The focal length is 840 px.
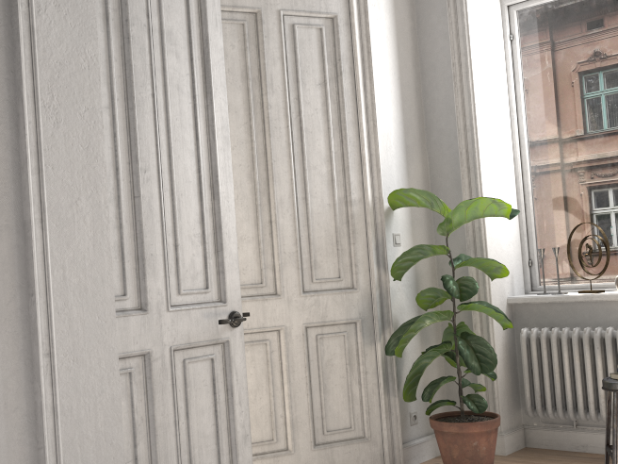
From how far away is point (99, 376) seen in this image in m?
3.34

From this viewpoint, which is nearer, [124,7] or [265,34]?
[124,7]

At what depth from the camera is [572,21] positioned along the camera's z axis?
17.7ft

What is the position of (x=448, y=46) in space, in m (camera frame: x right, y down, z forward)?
(0.88, -1.17, 5.37)

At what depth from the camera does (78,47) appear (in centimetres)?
341

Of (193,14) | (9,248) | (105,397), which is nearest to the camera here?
(9,248)

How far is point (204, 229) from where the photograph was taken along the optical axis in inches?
154

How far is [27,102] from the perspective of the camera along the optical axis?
3.19 meters

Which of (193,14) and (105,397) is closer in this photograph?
(105,397)

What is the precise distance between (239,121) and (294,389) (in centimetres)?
151

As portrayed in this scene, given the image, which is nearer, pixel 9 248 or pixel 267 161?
pixel 9 248

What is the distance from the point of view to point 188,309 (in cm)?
378

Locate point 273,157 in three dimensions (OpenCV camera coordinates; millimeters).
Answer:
(-198, -412, 4658)

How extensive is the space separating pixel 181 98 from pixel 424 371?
6.97 feet

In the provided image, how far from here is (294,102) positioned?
4.77m

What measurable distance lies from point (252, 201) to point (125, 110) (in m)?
1.15

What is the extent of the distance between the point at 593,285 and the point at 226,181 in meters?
2.56

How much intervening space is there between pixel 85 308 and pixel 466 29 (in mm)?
3138

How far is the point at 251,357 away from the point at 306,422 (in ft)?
1.61

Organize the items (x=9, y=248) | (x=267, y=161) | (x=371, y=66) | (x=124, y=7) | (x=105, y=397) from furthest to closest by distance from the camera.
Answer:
(x=371, y=66) → (x=267, y=161) → (x=124, y=7) → (x=105, y=397) → (x=9, y=248)

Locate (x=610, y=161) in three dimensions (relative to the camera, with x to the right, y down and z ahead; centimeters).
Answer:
(183, -43, 526)

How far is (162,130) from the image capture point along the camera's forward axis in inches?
149

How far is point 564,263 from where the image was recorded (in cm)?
545
